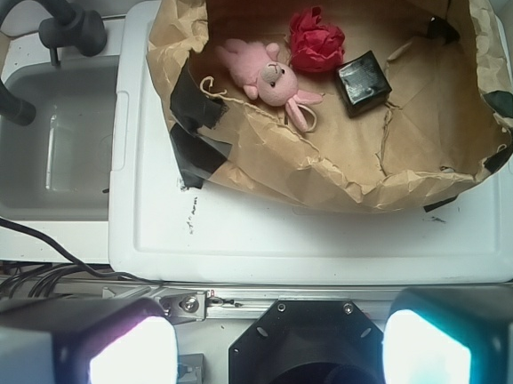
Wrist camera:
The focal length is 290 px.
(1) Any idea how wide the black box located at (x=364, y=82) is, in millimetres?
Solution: 44 millimetres
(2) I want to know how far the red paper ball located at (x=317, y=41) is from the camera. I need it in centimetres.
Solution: 26 centimetres
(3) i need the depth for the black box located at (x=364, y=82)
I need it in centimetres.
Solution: 27 centimetres
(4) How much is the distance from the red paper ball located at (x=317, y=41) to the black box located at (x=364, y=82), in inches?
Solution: 2 inches
